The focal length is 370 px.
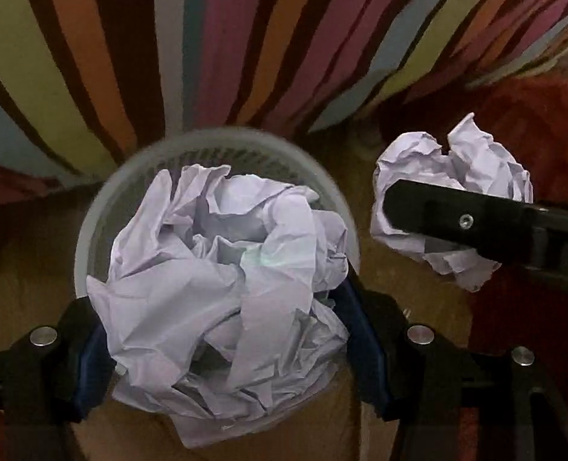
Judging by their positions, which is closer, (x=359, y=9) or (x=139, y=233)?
(x=139, y=233)

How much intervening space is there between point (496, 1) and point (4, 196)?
431 millimetres

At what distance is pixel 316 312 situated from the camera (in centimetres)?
9.2

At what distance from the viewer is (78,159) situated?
0.781 ft

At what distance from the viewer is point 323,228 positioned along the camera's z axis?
9.9cm

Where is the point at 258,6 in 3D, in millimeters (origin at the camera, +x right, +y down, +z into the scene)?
(-9, -100, 146)

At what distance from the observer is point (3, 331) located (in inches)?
16.23

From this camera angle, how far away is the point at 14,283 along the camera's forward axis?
1.382ft

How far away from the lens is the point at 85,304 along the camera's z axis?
0.284 ft

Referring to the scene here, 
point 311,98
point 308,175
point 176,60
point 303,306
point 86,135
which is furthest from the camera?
point 308,175

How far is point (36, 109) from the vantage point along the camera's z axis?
0.154m

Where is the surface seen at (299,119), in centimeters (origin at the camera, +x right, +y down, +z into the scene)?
(1.6, -10.3, 33.8)

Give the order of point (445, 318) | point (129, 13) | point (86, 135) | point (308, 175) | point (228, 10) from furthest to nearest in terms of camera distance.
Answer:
point (445, 318)
point (308, 175)
point (86, 135)
point (228, 10)
point (129, 13)

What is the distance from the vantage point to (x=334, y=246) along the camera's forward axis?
4.12 inches

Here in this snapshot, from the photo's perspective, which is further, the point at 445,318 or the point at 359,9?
the point at 445,318

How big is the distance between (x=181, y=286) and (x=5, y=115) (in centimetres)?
15.3

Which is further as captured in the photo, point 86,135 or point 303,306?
point 86,135

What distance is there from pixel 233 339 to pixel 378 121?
1.683 feet

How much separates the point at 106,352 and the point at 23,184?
24.9cm

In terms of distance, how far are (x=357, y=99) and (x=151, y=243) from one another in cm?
28.6

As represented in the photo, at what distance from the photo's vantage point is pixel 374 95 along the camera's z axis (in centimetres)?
32.6

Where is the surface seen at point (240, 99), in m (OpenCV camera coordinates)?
(-0.029, -0.089, 0.241)

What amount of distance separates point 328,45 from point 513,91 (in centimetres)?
22.2
